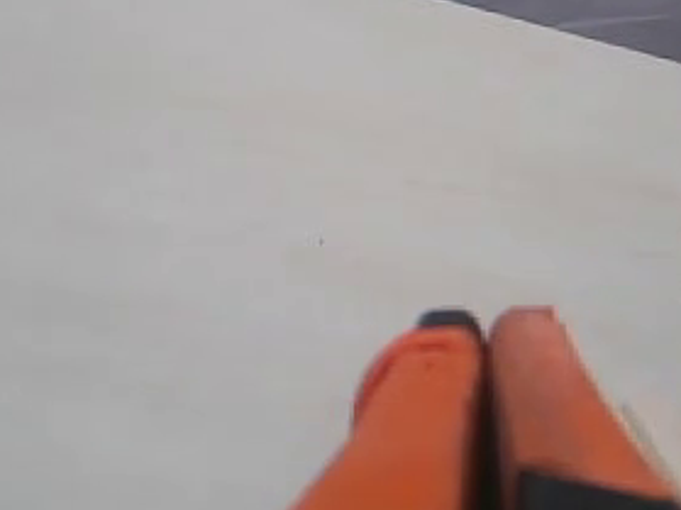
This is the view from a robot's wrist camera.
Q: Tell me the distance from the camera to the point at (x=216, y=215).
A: 47.2 cm
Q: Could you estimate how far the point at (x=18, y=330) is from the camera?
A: 39.8 cm
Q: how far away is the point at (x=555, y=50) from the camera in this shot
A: 69.2 cm
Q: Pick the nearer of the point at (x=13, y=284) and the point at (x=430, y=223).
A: The point at (x=13, y=284)
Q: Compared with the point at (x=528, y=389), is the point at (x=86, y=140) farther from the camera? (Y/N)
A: Y
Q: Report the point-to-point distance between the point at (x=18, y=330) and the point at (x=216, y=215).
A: 9.8 cm
